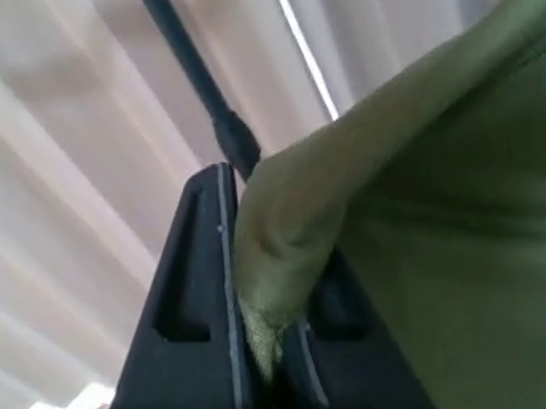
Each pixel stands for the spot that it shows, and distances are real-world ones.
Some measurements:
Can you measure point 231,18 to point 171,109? 151 mm
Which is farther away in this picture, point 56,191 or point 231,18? point 56,191
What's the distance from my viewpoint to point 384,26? 662 mm
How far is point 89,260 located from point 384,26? 606 mm
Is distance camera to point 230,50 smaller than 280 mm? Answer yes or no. no
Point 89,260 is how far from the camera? 884 mm
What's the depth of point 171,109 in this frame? 702 mm
